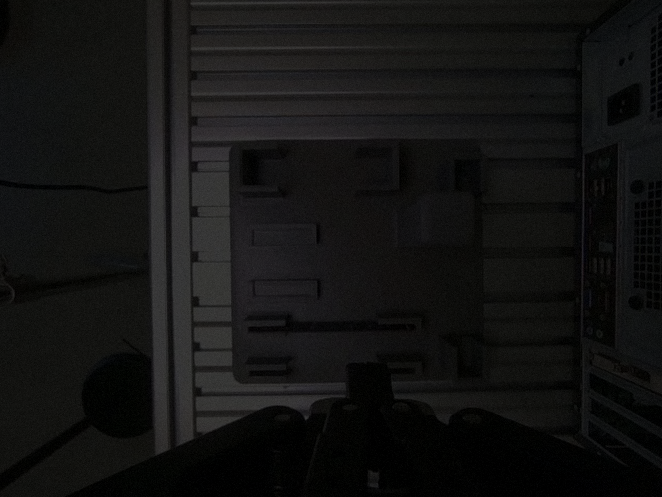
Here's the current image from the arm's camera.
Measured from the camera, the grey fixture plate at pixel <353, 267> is 0.354 meters away.
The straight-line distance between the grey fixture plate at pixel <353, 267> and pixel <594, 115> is 0.242 meters.
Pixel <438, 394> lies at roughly 0.362 meters from the camera.
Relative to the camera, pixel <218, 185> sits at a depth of 0.362 meters.
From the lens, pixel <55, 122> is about 1.138 meters away.
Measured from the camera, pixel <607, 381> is 0.319 meters away.
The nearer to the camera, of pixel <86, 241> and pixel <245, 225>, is pixel <245, 225>.
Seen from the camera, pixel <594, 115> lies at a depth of 0.349 meters.
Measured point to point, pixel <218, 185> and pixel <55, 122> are 1.062 meters apart.
